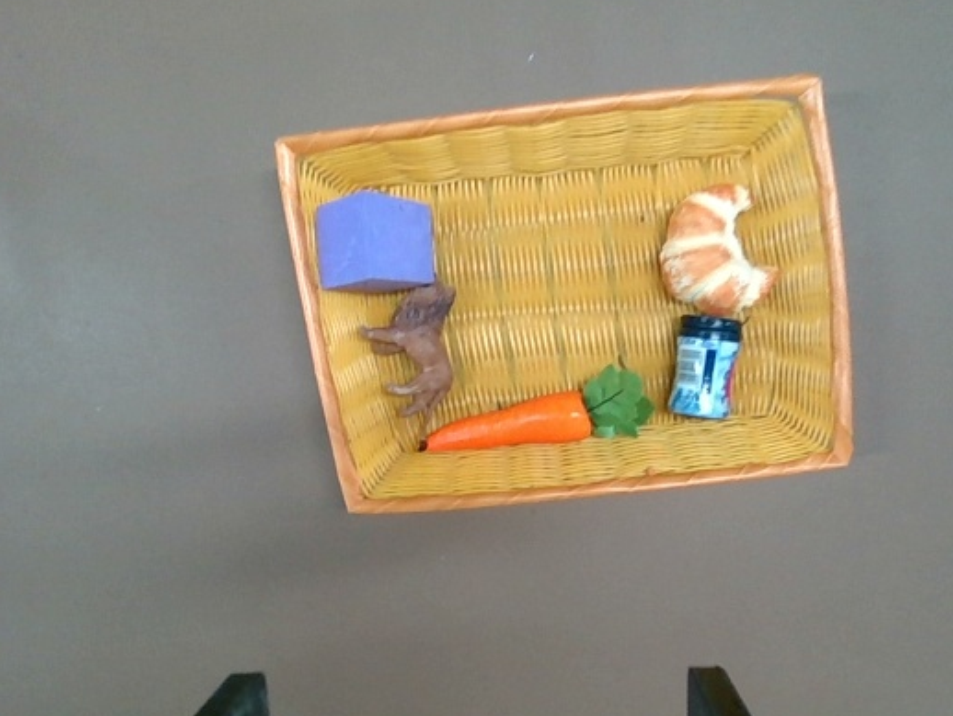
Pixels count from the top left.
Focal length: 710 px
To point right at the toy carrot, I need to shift 78 millimetres right and 23 millimetres up.
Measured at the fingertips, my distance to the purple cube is 390 millimetres.
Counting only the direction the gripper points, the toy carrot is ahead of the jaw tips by 404 millimetres.
